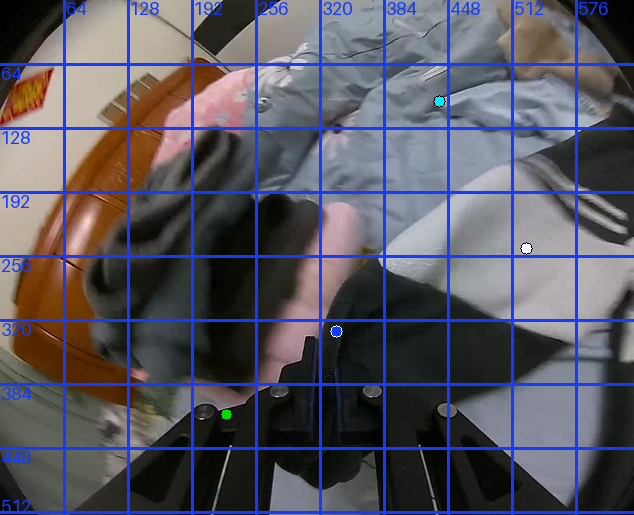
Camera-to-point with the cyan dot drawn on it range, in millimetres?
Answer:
269
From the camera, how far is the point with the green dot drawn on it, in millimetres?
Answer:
66
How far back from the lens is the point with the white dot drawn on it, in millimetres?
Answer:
124
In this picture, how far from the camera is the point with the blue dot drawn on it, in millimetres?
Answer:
109
